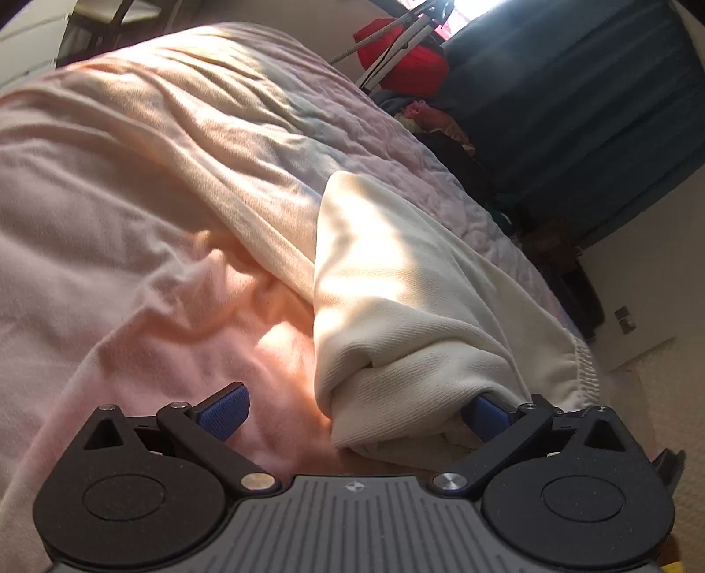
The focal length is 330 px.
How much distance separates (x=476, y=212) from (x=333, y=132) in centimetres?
41.2

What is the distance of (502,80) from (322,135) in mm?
1407

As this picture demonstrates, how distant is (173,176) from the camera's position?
0.599ft

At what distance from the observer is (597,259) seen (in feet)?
5.68

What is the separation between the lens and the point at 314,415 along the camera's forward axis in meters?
0.18

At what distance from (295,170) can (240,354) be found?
8.04 inches

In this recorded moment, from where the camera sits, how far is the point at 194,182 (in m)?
0.19

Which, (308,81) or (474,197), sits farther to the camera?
(474,197)

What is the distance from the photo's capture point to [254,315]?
0.20 metres

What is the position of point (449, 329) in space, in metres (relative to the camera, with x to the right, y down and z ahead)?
(0.043, 0.010, 0.148)

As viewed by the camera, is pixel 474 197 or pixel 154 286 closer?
pixel 154 286

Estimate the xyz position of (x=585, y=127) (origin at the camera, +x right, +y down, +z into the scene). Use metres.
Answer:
(1.246, -0.978, 1.271)

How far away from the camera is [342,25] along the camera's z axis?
1154 millimetres

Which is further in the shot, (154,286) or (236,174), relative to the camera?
(236,174)

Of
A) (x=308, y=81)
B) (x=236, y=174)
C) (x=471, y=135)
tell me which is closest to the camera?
(x=236, y=174)

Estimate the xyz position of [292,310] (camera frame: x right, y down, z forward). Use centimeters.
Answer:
(-4.4, 0.3, 22.3)

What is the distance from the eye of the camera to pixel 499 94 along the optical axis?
4.136ft

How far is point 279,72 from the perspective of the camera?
0.38 meters

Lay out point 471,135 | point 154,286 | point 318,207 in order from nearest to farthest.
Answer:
1. point 154,286
2. point 318,207
3. point 471,135

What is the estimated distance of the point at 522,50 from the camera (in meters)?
1.06

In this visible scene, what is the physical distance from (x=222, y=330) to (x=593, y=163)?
2.09 meters

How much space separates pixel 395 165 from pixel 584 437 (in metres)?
0.54

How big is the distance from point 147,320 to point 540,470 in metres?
0.17
